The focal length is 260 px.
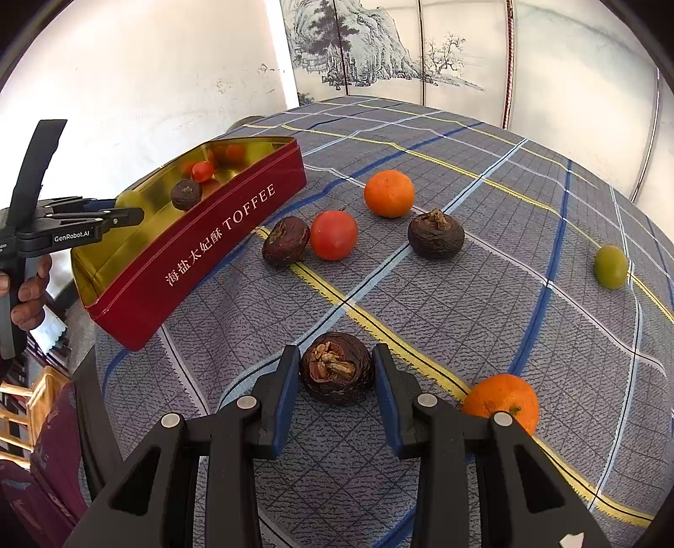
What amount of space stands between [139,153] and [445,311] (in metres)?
1.764

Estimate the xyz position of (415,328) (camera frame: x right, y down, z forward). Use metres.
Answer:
(0.044, 0.023, 0.136)

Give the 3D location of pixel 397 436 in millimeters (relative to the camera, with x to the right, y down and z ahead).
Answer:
(19, 45, 67)

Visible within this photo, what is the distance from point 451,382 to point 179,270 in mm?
182

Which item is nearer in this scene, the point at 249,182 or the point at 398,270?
the point at 398,270

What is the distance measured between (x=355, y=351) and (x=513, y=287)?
11.7cm

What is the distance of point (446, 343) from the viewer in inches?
4.98

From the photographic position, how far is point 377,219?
201 millimetres

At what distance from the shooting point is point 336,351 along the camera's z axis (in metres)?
0.110

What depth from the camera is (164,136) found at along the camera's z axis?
3.715ft

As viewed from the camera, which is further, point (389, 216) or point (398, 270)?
point (389, 216)

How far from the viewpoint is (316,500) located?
84 millimetres

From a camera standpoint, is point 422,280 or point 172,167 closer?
point 422,280

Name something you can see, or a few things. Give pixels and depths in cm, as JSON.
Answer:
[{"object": "red fruit", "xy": [334, 235], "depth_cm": 15.9}, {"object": "plaid worktop", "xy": [485, 295], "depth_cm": 14.2}]

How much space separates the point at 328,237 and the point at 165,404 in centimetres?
14.5

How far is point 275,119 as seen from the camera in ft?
1.646

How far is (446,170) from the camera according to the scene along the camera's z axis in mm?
251

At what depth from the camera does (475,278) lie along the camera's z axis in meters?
0.152
